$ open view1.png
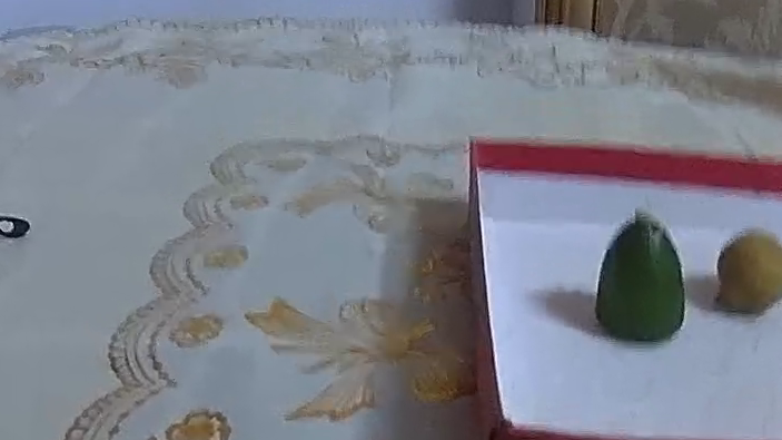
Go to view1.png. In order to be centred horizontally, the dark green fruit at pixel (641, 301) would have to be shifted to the left.
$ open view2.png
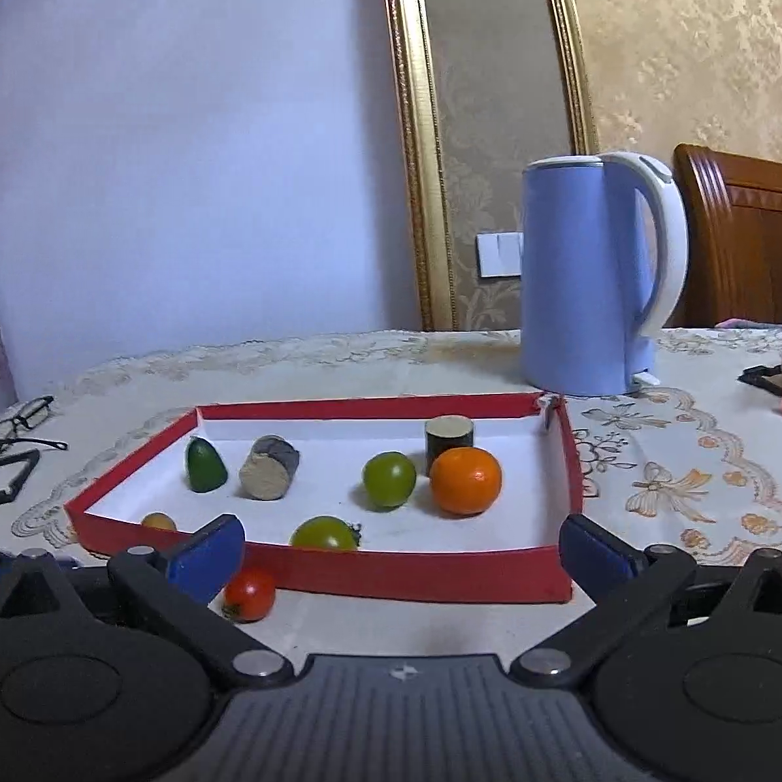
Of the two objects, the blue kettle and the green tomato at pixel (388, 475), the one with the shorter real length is the green tomato.
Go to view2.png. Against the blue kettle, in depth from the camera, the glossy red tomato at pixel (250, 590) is closer.
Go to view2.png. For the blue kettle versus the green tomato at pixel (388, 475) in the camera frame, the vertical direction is up.
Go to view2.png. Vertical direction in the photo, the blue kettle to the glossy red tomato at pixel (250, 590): down.
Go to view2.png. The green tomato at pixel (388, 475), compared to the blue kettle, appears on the left side in the image.
